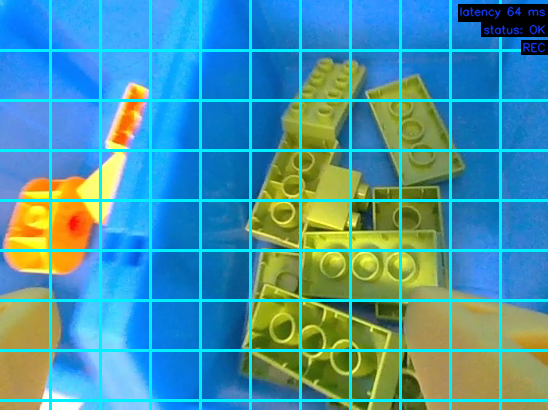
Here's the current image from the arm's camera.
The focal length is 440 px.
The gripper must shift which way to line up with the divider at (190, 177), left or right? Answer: left
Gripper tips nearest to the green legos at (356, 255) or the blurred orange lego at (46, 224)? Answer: the green legos
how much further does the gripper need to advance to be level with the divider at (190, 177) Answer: 9.2 cm
